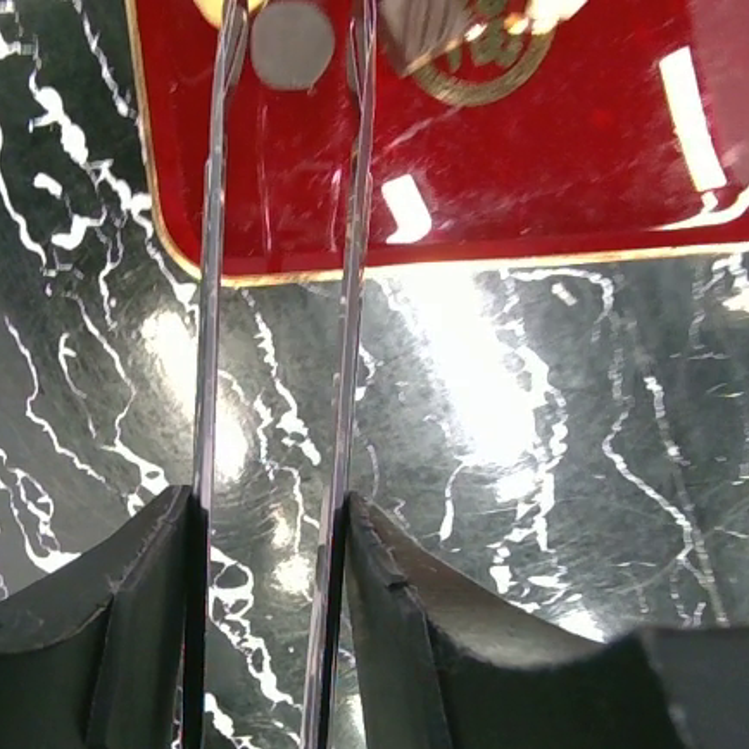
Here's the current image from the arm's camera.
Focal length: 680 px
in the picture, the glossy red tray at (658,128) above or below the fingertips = above
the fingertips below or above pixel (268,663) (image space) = above
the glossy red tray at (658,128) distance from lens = 24.6 cm
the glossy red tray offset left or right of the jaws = right: 14.1 cm
